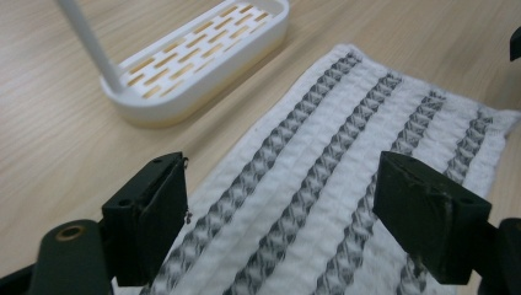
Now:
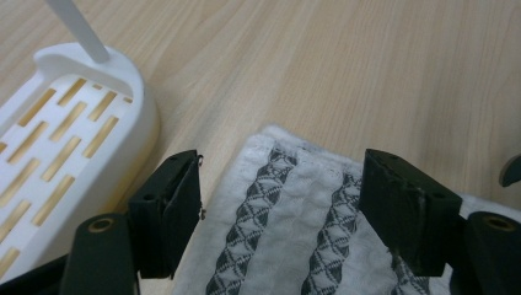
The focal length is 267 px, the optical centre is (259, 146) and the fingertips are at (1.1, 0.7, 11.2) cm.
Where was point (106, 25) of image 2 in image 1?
out of view
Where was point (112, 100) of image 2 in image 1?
[265, 16]
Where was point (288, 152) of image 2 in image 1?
[357, 57]
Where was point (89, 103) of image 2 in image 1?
[254, 15]
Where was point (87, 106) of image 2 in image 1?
[253, 16]
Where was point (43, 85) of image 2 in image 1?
[232, 4]
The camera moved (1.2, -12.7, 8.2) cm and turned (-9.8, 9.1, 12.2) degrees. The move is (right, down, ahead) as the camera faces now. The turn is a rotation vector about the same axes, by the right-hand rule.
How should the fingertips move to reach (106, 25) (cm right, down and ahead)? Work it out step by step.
Match in image 1: out of view, so can't triangulate
Estimated depth ≈ 16.2 cm
Right of the camera ≈ -9.4 cm
Down from the camera ≈ -7.5 cm
Offset = (right, down, depth) − fingertips = (-9.4, -7.5, 16.2) − (1.1, 0.7, 11.2) = (-10.5, -8.2, 5.0) cm
Is that point where the fingertips would close? no
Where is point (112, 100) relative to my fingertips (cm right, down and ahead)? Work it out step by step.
Match in image 1: (265, 16)
Lens distortion: small
Without the rotation = (265, 16) rotated by (9.8, -9.1, -12.2) degrees = (184, -42)
Shift in y = -42 − 100 = -142 px
Pixels from centre = -42 − 146 = -188 px
Depth = (focal length × move down − pixels from centre × move ahead) / shift = (267 × (-12.7) − (-188) × 8.2) / (-142) = (-3390.9 − (-1541.6)) / (-142) = -1849.3 / (-142) = 13.0 cm
Right of the camera = (x − centre x) × depth / focal length = (112 − 259) × 13.0 / 267 = -7.2 cm
Down from the camera = (y − centre y) × depth / focal length = (100 − 146) × 13.0 / 267 = -2.2 cm
Offset = (right, down, depth) − fingertips = (-7.2, -2.2, 13.0) − (1.1, 0.7, 11.2) = (-8.3, -2.9, 1.8) cm
Is that point where the fingertips would close? no
